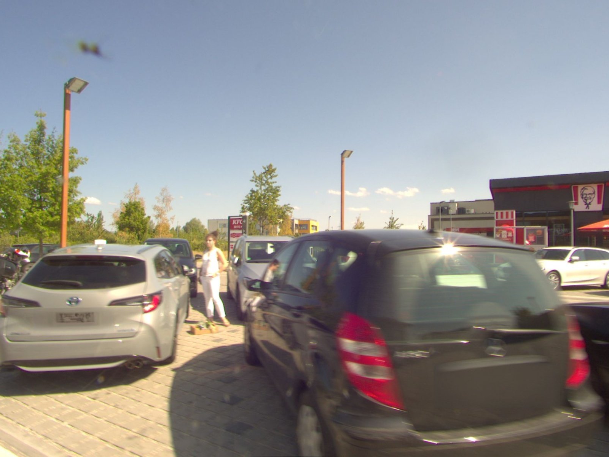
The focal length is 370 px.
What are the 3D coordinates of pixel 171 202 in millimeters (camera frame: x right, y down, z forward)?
(-18770, -3456, 51907)

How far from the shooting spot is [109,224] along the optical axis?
144ft

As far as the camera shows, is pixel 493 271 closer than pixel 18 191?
Yes

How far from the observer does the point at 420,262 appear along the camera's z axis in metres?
2.06

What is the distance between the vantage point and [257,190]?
2205cm

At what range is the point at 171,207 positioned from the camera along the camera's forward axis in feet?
171

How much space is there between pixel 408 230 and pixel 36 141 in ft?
41.2

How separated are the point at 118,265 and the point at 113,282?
9.7 inches

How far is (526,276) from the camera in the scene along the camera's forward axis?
237 cm

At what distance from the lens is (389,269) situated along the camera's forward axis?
78.1 inches

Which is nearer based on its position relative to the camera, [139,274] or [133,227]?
[139,274]

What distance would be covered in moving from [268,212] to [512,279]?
19.5 metres

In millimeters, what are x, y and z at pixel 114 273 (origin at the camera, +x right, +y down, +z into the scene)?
(-2012, 457, 3880)

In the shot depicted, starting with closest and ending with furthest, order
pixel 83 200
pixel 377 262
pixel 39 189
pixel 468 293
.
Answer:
pixel 377 262, pixel 468 293, pixel 39 189, pixel 83 200

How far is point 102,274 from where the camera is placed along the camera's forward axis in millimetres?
3761

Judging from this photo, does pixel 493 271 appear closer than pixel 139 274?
Yes

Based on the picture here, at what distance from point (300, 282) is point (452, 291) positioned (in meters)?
1.38

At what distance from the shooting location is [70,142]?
11.2 meters

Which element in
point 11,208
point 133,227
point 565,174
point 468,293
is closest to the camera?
point 468,293

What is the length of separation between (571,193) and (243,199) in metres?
25.5

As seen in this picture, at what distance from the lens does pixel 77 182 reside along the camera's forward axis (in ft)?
39.4

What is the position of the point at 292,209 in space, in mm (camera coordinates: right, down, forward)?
(-762, -1126, 22672)

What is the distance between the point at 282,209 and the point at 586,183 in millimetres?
23854
